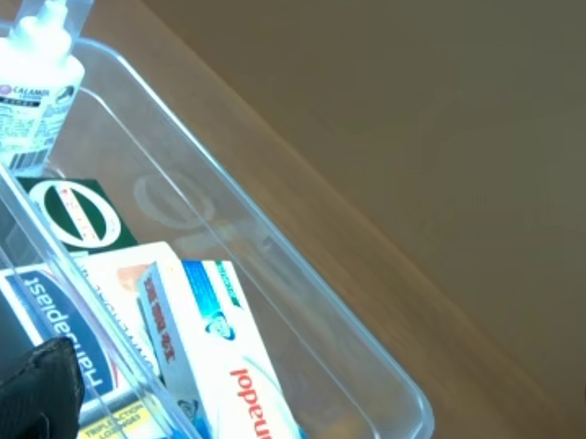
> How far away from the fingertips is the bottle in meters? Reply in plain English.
The gap is 0.266 meters.
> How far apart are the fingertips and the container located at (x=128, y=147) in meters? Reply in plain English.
My estimate: 0.299 meters.
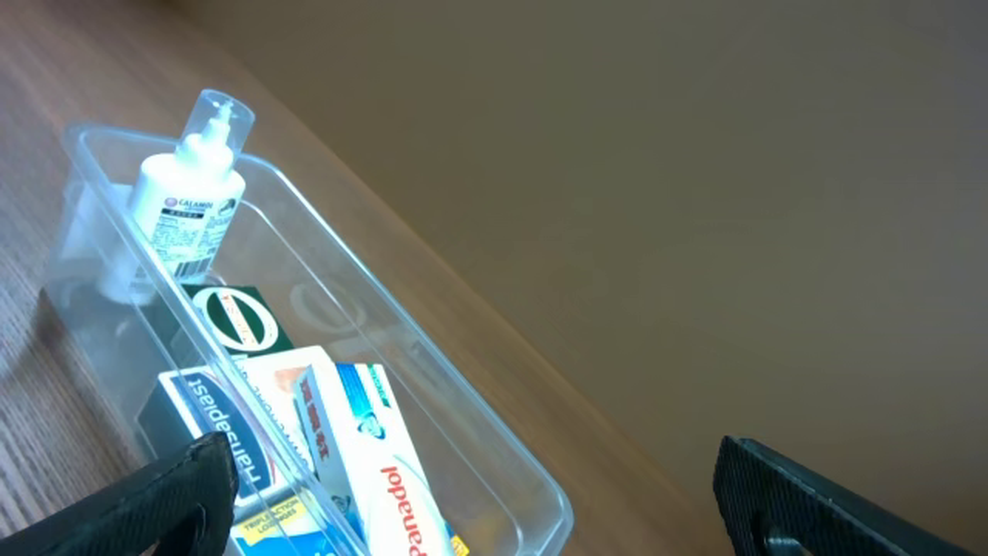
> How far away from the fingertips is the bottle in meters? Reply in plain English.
The gap is 0.266 meters.
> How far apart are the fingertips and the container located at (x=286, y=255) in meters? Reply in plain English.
My estimate: 0.298 meters.
